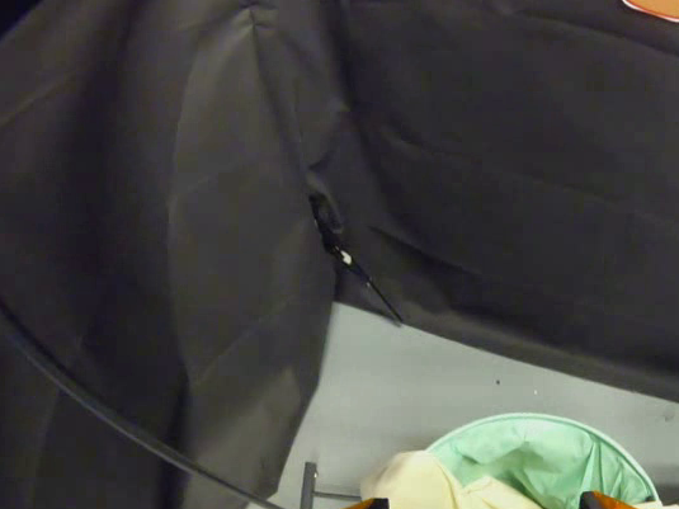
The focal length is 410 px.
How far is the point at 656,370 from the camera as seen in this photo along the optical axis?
74.5 centimetres

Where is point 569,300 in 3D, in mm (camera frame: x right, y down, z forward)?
(498, 103, 778)

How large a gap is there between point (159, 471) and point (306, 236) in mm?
683

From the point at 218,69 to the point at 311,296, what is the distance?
668 millimetres

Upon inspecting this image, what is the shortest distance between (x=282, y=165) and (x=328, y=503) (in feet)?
2.876

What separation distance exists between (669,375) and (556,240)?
544 mm

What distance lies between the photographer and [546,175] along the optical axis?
2.159 ft

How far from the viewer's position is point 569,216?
2.216ft

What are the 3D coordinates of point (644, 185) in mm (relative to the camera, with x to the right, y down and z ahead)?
(505, -166, 555)

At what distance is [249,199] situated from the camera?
2.732 feet

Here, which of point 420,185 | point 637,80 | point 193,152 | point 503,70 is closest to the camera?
point 637,80

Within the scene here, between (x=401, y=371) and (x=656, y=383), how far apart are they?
71.6cm

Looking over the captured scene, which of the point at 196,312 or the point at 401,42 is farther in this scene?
the point at 196,312

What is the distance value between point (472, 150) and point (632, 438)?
925mm

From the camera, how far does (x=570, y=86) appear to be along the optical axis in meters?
0.536

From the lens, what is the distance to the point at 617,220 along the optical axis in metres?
0.620

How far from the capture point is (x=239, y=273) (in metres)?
0.848

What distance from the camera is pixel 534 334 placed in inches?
35.03

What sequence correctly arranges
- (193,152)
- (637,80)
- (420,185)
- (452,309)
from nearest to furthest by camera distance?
1. (637,80)
2. (193,152)
3. (420,185)
4. (452,309)

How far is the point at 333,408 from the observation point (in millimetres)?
1013

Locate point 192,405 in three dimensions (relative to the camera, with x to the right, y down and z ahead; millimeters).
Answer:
(-330, 323, 761)

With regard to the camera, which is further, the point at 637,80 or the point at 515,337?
the point at 515,337
